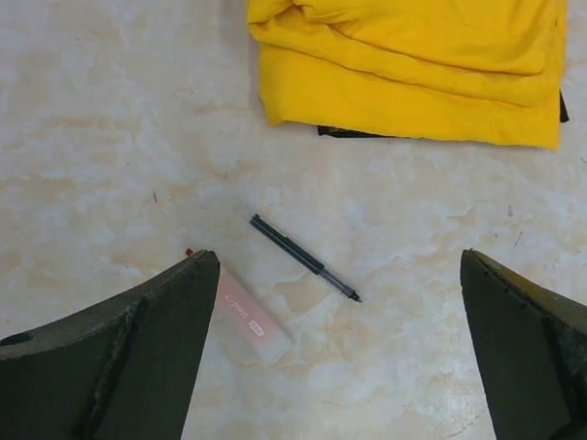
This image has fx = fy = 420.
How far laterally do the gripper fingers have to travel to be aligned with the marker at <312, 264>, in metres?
The lateral offset of the marker at <312, 264> from the gripper fingertips is 0.020 m to the left.

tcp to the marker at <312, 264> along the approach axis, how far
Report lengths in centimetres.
The forward distance from the fingertips along the gripper's axis to the marker at <312, 264> is 9.1 cm.

